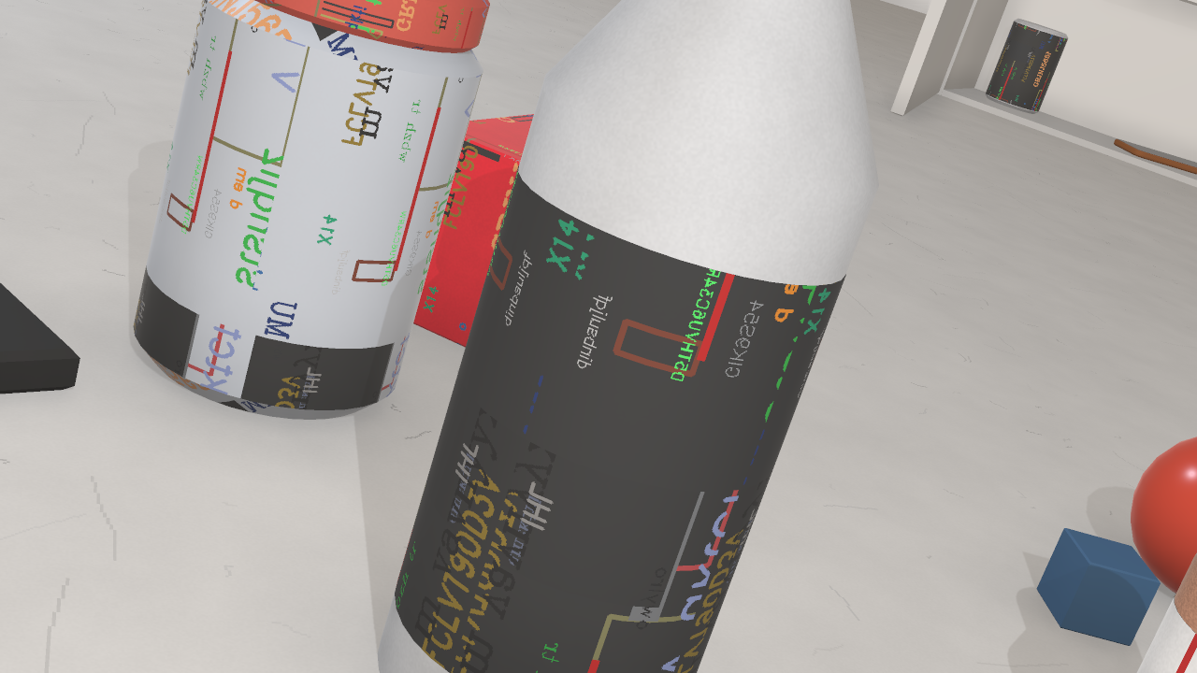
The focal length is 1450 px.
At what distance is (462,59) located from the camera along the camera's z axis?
0.385 meters

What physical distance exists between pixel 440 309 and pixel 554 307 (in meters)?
0.240

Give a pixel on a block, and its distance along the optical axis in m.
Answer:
(1097,587), 0.419 m

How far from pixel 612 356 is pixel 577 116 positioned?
0.139 ft

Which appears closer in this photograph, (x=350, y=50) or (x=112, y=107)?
(x=350, y=50)

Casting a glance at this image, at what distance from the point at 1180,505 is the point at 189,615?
310 millimetres

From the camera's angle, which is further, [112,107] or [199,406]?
[112,107]

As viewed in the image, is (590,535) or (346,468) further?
(346,468)

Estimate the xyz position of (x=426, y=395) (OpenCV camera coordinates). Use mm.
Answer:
(-53, 18, 444)

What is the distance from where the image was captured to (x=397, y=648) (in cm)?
29.3

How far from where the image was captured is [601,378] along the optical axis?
0.256m

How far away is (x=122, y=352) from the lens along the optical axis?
40.7cm

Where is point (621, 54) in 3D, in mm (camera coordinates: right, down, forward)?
(4, -49, 252)

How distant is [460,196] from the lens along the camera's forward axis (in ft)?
1.581

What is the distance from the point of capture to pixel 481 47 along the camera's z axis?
1.108 m

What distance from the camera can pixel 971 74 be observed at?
6.505ft

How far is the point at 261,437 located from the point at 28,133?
253mm

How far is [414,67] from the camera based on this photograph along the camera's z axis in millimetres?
368
